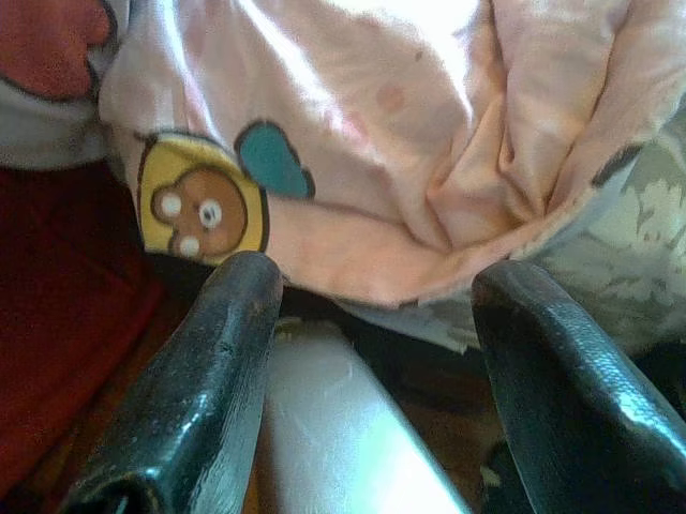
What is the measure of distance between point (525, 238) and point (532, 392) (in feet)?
0.42

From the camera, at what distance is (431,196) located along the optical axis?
0.22 m

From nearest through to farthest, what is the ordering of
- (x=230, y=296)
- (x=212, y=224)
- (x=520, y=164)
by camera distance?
(x=230, y=296), (x=520, y=164), (x=212, y=224)

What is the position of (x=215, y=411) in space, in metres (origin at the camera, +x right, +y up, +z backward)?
(-0.016, -0.020, -0.057)

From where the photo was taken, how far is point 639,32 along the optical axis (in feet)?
0.57

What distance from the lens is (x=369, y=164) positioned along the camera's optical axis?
0.22 metres

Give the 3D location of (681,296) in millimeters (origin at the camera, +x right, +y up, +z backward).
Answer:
(206, -24, -259)

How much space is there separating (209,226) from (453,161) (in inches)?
5.05

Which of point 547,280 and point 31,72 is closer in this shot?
point 547,280

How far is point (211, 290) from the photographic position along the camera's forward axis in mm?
78

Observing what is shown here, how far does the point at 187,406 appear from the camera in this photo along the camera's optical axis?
0.182 feet

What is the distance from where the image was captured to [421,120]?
211 mm

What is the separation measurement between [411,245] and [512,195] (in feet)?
0.18

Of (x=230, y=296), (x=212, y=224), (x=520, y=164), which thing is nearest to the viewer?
(x=230, y=296)

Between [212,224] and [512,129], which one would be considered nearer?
[512,129]

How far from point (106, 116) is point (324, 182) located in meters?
0.12

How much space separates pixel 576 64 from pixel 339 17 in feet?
0.36

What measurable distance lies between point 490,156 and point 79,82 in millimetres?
203

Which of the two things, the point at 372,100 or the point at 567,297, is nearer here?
the point at 567,297

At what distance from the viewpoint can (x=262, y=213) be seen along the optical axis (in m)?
0.23

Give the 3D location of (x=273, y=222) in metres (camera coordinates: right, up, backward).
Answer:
(-0.037, 0.019, -0.237)

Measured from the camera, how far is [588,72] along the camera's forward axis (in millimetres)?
183

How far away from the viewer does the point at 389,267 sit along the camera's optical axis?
0.23m
